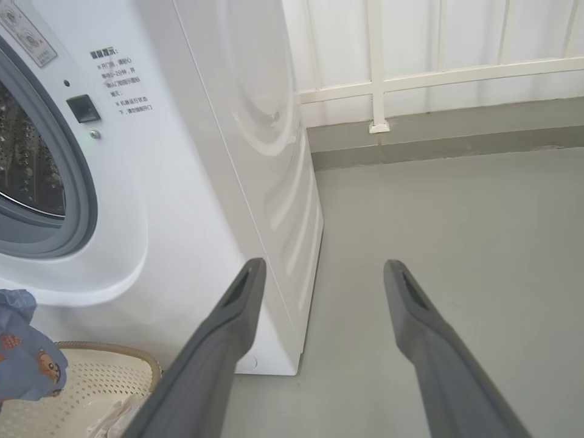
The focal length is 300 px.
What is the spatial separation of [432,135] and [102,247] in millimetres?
920

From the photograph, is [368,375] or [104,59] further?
[368,375]

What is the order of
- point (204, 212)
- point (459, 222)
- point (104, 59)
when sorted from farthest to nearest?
point (459, 222) > point (204, 212) > point (104, 59)

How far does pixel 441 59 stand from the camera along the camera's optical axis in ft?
2.944

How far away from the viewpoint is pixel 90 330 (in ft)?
1.571

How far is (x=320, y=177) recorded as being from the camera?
1.017m

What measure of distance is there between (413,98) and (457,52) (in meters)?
0.200

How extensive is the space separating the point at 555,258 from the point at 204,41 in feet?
2.291

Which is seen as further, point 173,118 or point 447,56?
point 447,56

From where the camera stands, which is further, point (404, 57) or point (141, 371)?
point (404, 57)

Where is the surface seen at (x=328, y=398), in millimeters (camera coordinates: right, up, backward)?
(56, -275, -456)

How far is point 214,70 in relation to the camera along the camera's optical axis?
27.7 centimetres

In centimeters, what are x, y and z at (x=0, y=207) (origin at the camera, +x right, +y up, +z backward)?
(-41.9, 1.6, -44.7)

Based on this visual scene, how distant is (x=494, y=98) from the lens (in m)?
0.995

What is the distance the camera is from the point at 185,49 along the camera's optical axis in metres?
0.239

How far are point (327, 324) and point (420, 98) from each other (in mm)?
892

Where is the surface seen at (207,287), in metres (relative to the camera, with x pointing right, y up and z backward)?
(-0.097, -0.080, -0.359)

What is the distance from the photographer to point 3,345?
32.9 cm

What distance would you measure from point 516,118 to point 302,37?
73.1cm

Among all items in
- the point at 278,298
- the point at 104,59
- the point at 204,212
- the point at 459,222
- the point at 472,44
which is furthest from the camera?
the point at 472,44

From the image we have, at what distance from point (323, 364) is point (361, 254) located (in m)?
0.266

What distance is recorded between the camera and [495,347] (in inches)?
17.60

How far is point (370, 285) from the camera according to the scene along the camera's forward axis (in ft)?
2.003
